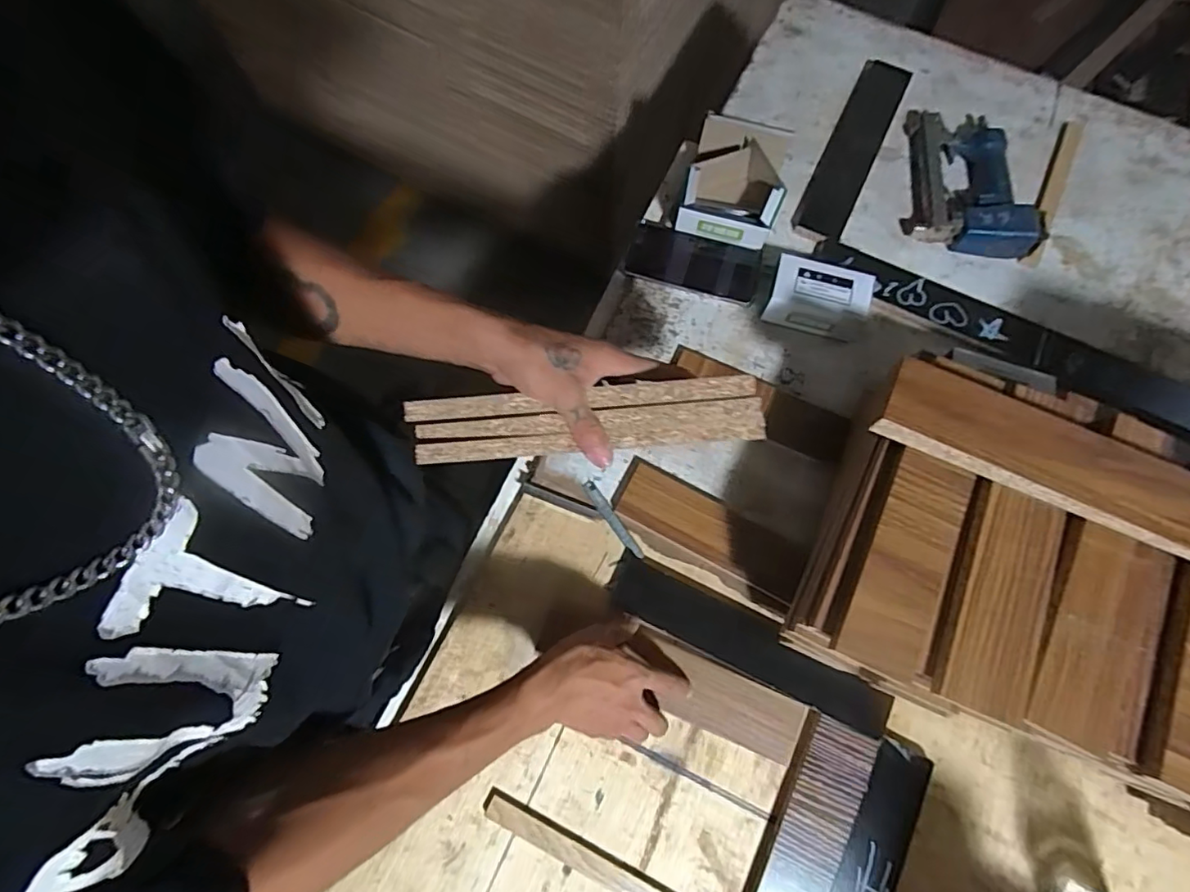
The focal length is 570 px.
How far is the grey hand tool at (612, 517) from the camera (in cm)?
62.6
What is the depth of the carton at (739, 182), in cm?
71.2
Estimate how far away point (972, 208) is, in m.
0.69
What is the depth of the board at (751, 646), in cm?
59.0
